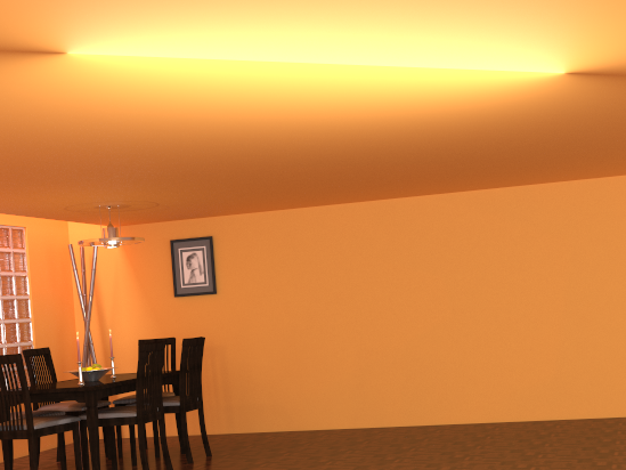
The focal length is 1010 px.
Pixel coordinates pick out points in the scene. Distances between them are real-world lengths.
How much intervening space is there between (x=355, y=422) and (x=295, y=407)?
49cm

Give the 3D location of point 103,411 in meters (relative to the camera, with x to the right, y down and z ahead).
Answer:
(-1.24, 1.05, 6.03)

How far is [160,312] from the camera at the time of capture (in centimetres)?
817

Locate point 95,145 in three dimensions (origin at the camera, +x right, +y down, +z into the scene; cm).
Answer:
(-96, -39, 457)

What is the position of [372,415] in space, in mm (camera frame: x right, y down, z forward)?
(448, 1370, 7583)

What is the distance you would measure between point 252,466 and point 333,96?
3.00 metres

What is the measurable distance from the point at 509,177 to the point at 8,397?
3466 mm

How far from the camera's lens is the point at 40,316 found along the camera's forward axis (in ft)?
26.1

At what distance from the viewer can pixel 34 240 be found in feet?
26.2

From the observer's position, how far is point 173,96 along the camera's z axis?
145 inches

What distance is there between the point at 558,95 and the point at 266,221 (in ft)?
13.4

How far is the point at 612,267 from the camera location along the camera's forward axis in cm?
708

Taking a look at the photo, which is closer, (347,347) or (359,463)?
(359,463)

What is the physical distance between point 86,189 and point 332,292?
7.75ft

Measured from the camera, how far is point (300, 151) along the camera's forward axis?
510 cm

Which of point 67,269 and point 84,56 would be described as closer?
point 84,56

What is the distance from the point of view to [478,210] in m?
7.41

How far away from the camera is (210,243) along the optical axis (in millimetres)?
8038

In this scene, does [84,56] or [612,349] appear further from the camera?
[612,349]

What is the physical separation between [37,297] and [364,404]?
2.66 m

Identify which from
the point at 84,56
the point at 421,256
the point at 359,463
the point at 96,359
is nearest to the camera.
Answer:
the point at 84,56

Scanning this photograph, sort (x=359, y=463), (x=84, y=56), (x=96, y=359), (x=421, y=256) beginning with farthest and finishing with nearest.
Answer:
(x=96, y=359) > (x=421, y=256) > (x=359, y=463) > (x=84, y=56)

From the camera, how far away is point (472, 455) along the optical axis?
229 inches
